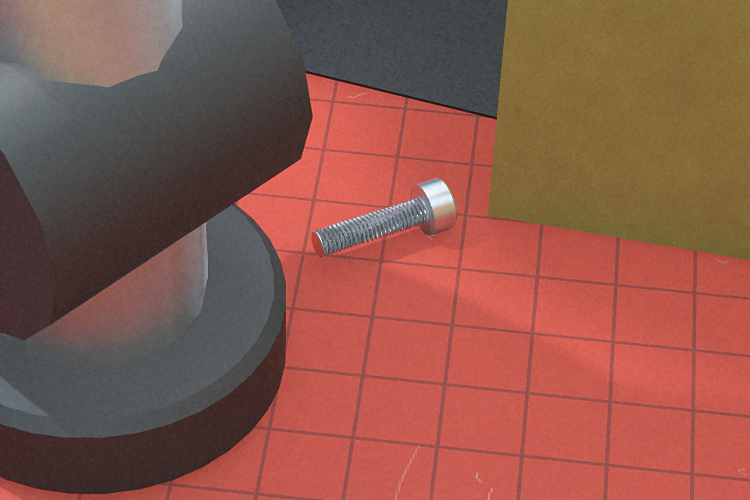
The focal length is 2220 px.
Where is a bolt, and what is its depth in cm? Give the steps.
Pixel: (419, 211)
Opposite edges: (313, 246), (454, 199)
Apparent span = sqrt((454 - 313)**2 + (246 - 199)**2) = 149 px
Actual span ~ 5.3 cm
Depth = focal length * actual span / apparent span = 2220 * 5.3 / 149 = 79.0 cm
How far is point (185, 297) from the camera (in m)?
0.699
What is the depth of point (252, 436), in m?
0.723
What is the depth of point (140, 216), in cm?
63.6
